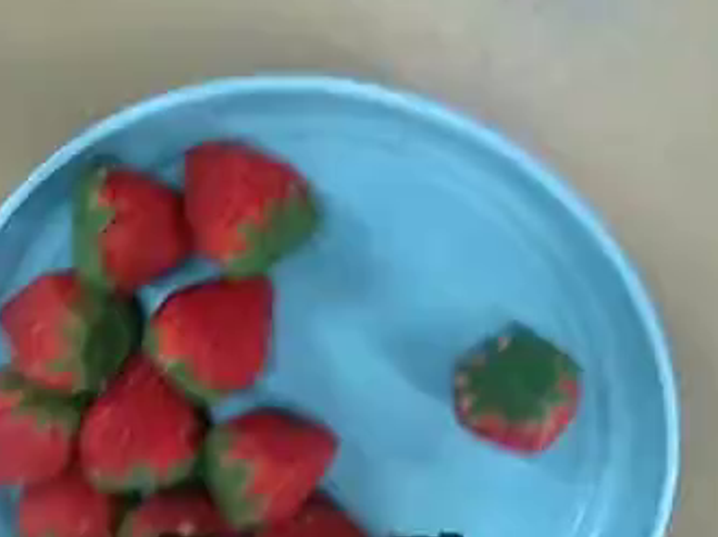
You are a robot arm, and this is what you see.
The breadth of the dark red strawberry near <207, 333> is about 3.1 centimetres.
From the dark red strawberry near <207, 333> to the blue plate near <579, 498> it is 11.5 centimetres.
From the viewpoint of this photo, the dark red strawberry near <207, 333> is 21.0 centimetres away.
